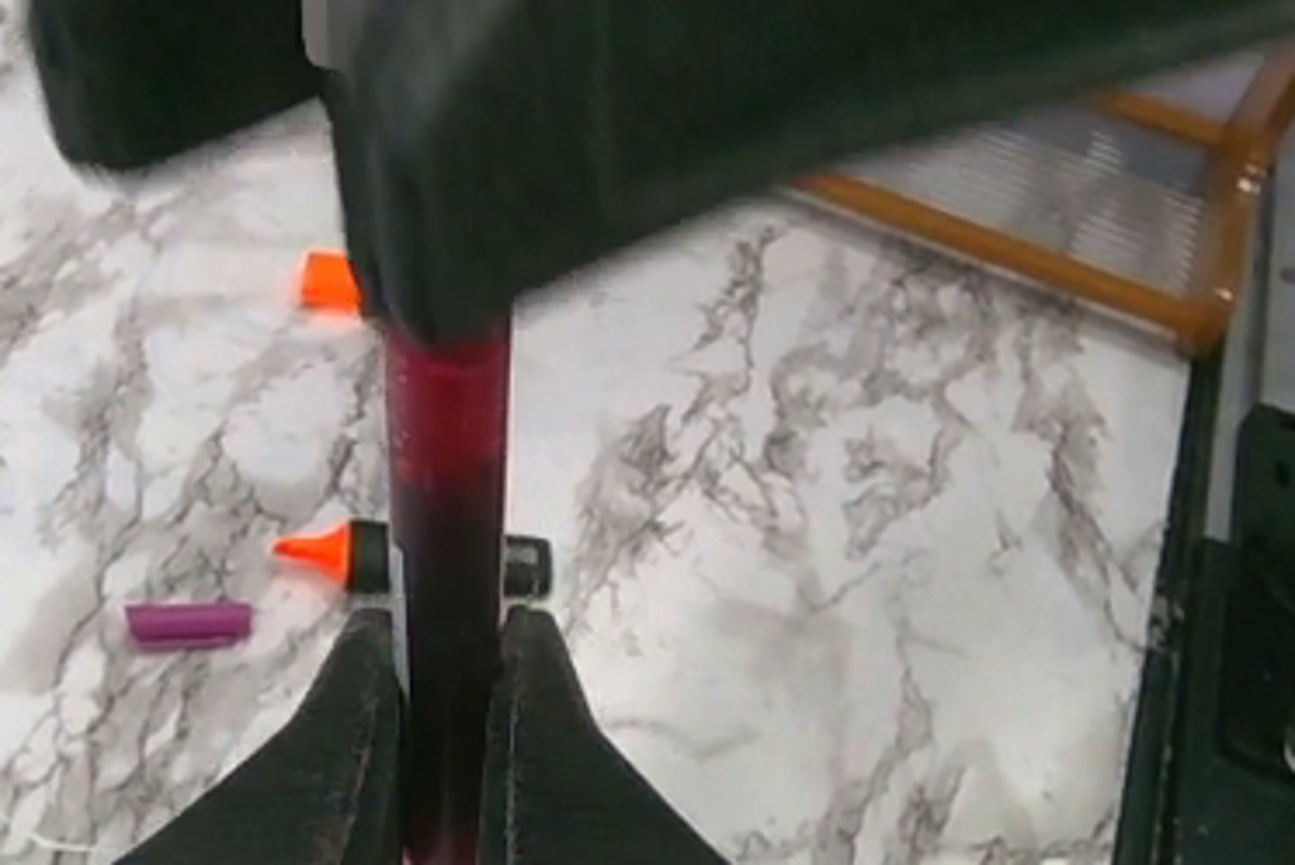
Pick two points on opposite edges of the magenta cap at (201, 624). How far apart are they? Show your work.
Physical size ≈ 4.1 cm
Edges: (126, 628), (251, 623)
Apparent size = √((251 - 126)² + (628 - 623)²) = 125 px
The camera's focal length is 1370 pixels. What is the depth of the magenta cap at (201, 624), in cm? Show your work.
Distance = focal length × physical size / apparent size = 1370 × 4.1 / 125 = 44.9 cm
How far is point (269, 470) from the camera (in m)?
0.52
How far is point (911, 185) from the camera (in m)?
0.69
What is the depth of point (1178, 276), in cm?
66.9
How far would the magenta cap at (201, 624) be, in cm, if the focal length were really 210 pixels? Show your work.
Distance = focal length × physical size / apparent size = 210 × 4.1 / 125 = 6.9 cm
